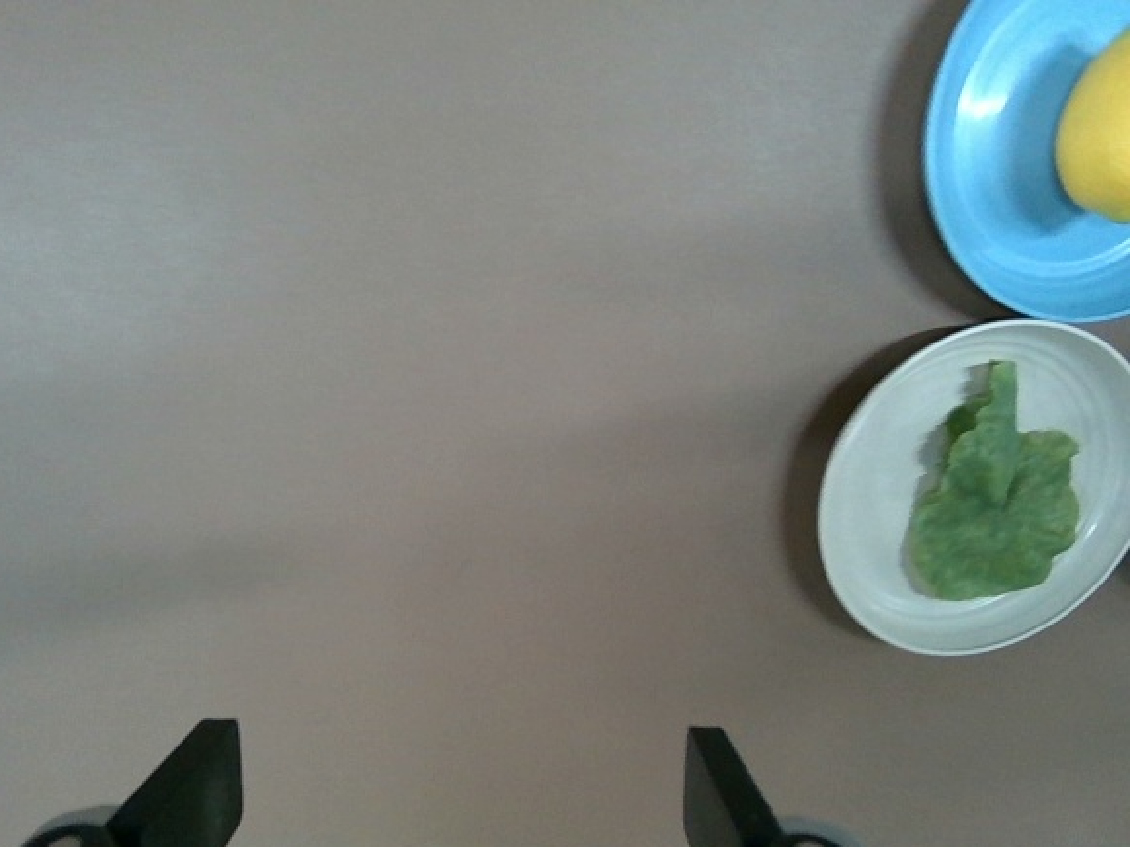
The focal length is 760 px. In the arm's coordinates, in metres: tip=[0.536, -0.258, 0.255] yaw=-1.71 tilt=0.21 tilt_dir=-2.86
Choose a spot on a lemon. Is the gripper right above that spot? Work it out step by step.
Lemon: at (1093, 135)
Where the gripper would land: (451, 462)
Error right in the image ~ 0.310 m
Error up in the image ~ 0.160 m
Image right, in the arm's axes = (cos(yaw), sin(yaw)) = (cos(-1.71), sin(-1.71)) = (-0.139, -0.990)
Image up, in the arm's axes = (-sin(yaw), cos(yaw)) = (0.990, -0.139)
Move = error right * image right + error up * image up = 0.310 * (-0.139, -0.990) + 0.160 * (0.990, -0.139) = (0.115, -0.329) m
New position = tip + move = (0.536, -0.258) + (0.115, -0.329) = (0.651, -0.587) m
Distance to move = sqrt(0.115**2 + (-0.329)**2) = 0.349 m
Lined up (within 0.02 m)? 0.349 >= 0.02, so no
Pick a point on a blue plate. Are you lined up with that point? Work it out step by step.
Blue plate: at (1041, 254)
Where the gripper would land: (451, 462)
Error right in the image ~ 0.318 m
Error up in the image ~ 0.105 m
Image right, in the arm's axes = (cos(yaw), sin(yaw)) = (cos(-1.71), sin(-1.71)) = (-0.139, -0.990)
Image up, in the arm's axes = (-sin(yaw), cos(yaw)) = (0.990, -0.139)
Move = error right * image right + error up * image up = 0.318 * (-0.139, -0.990) + 0.105 * (0.990, -0.139) = (0.060, -0.329) m
New position = tip + move = (0.536, -0.258) + (0.060, -0.329) = (0.596, -0.587) m
Distance to move = sqrt(0.060**2 + (-0.329)**2) = 0.334 m
Lined up (within 0.02 m)? 0.334 >= 0.02, so no
